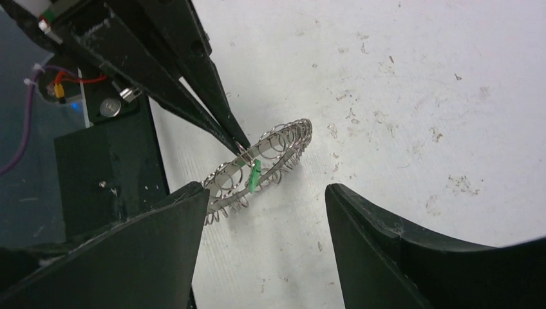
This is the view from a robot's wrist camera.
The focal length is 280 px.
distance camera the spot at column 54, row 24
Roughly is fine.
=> The camera is 12 centimetres from the spot at column 54, row 24.
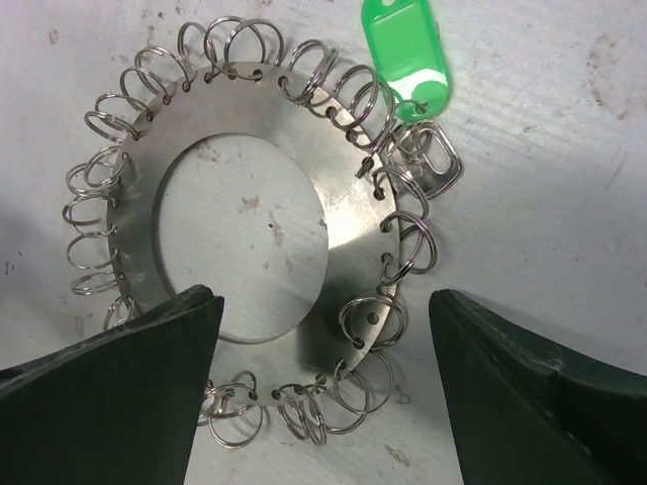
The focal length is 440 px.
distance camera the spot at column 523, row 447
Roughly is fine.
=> The camera is 8 centimetres from the spot at column 523, row 447.
